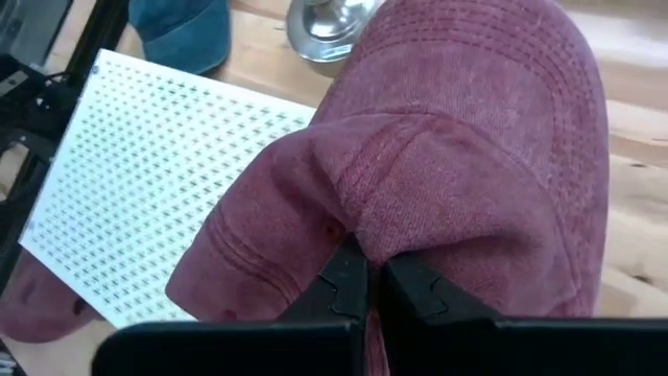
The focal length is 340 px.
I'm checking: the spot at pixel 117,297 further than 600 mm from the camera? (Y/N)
N
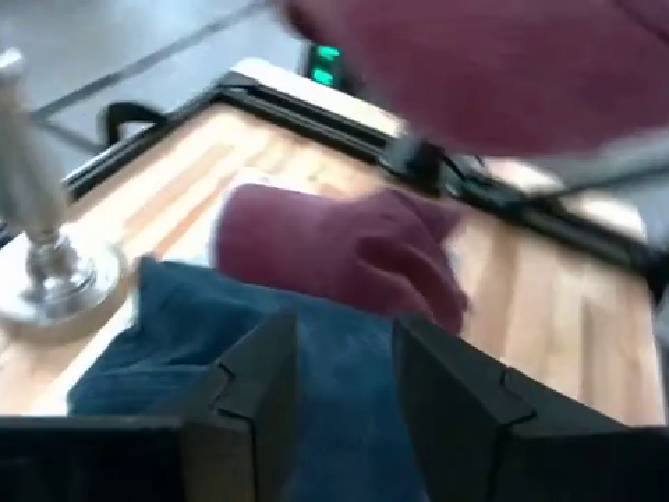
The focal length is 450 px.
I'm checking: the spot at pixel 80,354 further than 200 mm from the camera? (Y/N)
Y
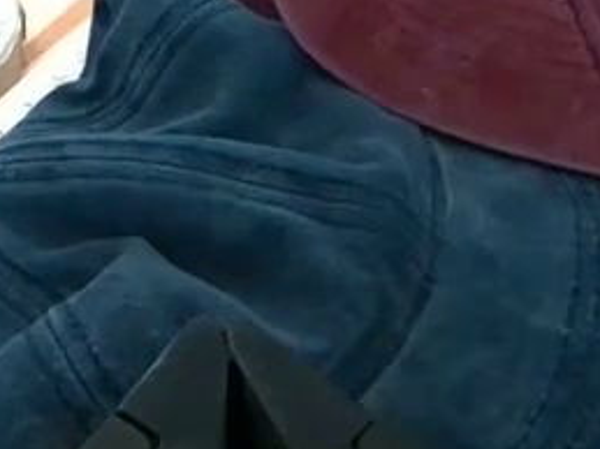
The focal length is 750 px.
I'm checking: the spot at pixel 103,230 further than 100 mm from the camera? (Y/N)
Y
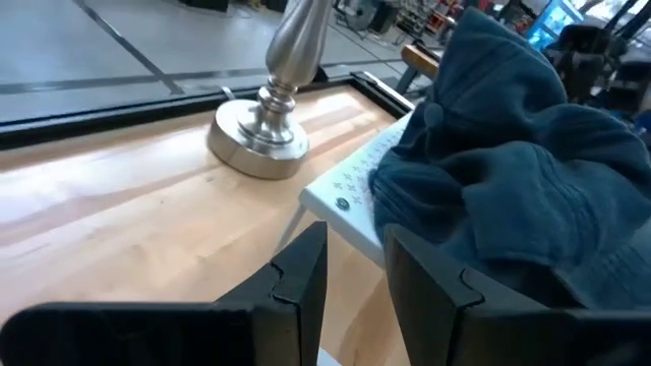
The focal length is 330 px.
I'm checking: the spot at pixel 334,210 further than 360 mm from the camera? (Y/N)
N
